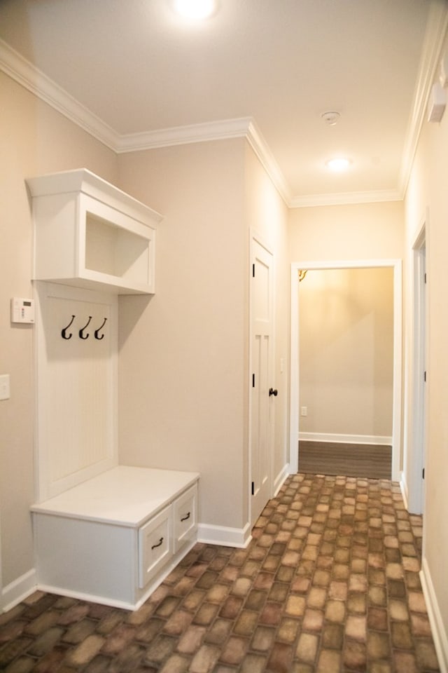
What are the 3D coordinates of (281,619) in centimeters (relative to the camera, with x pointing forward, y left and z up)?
(219, -27, -132)

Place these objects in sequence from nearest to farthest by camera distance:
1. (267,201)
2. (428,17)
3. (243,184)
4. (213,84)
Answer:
(428,17) < (213,84) < (243,184) < (267,201)

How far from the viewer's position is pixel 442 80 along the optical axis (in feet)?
6.34

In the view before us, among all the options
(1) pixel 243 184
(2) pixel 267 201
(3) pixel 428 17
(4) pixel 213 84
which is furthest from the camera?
(2) pixel 267 201

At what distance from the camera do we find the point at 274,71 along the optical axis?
7.68 feet

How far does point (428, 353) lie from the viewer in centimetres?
251

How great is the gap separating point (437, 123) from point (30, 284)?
2.11 metres

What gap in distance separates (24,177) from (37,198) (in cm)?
11

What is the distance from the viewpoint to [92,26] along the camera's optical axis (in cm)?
199

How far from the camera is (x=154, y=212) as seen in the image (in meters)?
2.97

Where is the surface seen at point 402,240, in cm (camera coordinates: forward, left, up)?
(428, -162, 87)

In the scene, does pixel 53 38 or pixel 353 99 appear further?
pixel 353 99

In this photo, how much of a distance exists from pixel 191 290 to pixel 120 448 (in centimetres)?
117

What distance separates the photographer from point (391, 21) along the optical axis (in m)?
1.95

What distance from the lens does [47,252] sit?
2.37 m

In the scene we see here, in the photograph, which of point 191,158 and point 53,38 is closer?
point 53,38

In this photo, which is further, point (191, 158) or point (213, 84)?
point (191, 158)

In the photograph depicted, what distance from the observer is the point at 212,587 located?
96.6 inches

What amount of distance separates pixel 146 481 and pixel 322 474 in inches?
87.6

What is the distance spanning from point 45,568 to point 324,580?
1.47m

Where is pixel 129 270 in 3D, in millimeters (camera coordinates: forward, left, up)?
(3072, 616, 433)

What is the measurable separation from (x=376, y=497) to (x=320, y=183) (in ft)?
8.82

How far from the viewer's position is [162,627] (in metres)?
2.11
